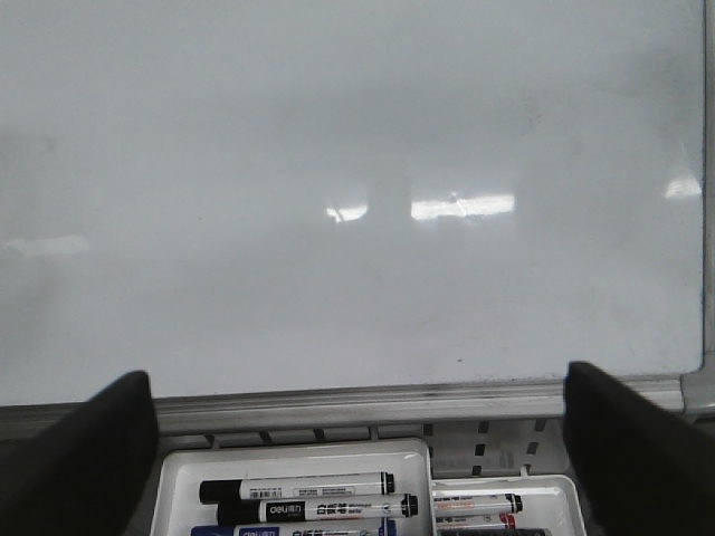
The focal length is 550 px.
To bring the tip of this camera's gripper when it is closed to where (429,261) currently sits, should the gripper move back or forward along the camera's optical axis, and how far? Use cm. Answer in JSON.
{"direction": "forward", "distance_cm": 15.1}

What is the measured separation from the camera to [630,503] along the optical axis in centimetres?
9.4

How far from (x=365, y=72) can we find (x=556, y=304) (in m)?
0.144

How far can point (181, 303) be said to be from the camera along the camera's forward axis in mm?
277

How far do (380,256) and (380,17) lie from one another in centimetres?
11.0

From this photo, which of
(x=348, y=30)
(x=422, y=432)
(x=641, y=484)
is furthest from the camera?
(x=422, y=432)

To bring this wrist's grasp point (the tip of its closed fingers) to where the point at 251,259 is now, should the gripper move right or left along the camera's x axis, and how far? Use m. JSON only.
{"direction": "left", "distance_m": 0.055}

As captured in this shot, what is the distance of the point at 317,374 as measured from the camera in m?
0.280

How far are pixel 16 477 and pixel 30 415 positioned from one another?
0.258 meters

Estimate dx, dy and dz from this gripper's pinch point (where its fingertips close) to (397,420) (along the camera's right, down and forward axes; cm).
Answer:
(1.7, 5.2, 16.3)

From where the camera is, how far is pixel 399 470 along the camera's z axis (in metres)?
0.407

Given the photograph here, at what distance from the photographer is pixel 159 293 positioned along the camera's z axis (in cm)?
27.7

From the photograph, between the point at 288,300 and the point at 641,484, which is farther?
the point at 288,300

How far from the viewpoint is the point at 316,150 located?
262mm

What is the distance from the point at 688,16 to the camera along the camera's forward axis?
24.3 centimetres

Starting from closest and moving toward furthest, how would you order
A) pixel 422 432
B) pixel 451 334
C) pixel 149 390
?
1. pixel 149 390
2. pixel 451 334
3. pixel 422 432

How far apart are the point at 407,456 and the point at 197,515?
0.529ft

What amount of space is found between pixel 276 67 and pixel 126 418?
195 millimetres

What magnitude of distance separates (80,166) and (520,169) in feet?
0.695

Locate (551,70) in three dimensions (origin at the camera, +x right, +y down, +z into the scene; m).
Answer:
(0.086, -0.084, 0.250)

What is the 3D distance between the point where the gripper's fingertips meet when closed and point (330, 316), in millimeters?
159

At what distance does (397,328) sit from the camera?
274 mm

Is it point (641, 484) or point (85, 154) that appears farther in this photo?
point (85, 154)

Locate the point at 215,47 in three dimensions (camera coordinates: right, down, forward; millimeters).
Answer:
(-68, -97, 256)

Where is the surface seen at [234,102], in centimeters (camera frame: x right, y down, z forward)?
(-6.1, -7.3, 26.0)

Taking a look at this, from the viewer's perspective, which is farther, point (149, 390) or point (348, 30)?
point (348, 30)

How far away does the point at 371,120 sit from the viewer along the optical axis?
0.258 metres
